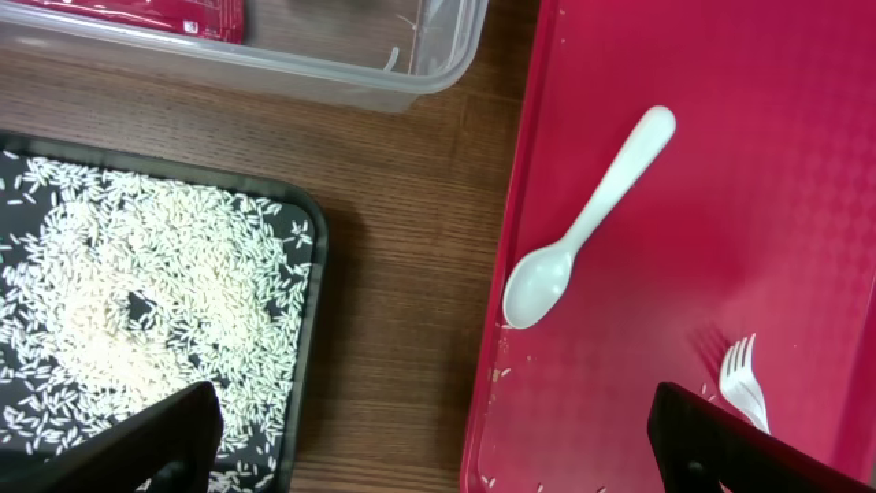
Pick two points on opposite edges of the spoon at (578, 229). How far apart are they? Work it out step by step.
Real span: about 15.8 cm
Opposite edges: (506, 320), (671, 114)
Span in pixels = sqrt((671 - 506)^2 + (320 - 114)^2) = 264 px
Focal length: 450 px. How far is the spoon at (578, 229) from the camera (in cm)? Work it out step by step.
Depth = focal length * real span / span in pixels = 450 * 15.8 / 264 = 26.9 cm
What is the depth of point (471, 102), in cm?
25.3
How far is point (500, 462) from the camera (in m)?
0.275
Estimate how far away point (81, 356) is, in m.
0.222
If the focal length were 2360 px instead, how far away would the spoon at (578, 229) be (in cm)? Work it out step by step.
Depth = focal length * real span / span in pixels = 2360 * 15.8 / 264 = 141.2 cm
